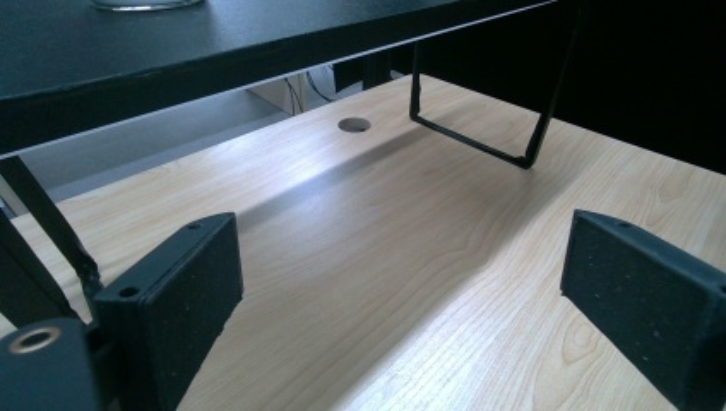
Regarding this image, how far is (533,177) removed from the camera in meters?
0.60

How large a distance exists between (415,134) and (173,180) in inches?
16.86

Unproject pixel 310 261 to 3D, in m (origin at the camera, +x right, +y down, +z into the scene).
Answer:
(-0.062, 0.065, 0.440)

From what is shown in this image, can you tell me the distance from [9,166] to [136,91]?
0.25m

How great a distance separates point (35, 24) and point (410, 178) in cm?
48.4

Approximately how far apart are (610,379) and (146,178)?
63.5 cm

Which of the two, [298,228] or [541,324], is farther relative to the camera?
[298,228]

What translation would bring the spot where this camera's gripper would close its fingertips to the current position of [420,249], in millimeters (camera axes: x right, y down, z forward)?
(62, 46, 349)

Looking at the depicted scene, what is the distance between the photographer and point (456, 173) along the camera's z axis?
60.4 cm

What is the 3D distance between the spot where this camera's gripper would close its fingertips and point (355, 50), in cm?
10.0

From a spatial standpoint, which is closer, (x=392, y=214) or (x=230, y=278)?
(x=230, y=278)

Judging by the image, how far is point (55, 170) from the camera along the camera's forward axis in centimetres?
173.6

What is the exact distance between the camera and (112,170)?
68.88 inches

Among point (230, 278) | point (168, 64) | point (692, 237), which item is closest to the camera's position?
point (230, 278)

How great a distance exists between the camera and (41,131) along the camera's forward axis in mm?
100

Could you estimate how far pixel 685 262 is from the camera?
69 mm

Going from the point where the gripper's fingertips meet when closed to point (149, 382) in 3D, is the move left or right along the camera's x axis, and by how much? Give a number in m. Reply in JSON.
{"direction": "left", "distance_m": 0.046}

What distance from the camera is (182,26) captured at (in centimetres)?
15.6

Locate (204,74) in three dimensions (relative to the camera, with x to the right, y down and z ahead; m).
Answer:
(-0.054, -0.045, 0.126)

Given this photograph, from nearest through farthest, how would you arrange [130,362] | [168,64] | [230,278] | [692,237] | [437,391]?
1. [130,362]
2. [230,278]
3. [168,64]
4. [437,391]
5. [692,237]

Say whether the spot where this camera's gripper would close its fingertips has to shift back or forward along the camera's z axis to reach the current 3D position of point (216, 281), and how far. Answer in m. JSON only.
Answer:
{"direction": "back", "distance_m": 0.031}

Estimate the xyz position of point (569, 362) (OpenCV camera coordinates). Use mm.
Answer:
(191, 145, 342)

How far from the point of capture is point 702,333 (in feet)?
0.21

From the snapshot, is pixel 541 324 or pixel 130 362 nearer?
pixel 130 362

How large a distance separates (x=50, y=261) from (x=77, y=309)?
0.322ft

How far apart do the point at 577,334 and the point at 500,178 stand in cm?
28.6

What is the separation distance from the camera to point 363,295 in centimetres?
40.1
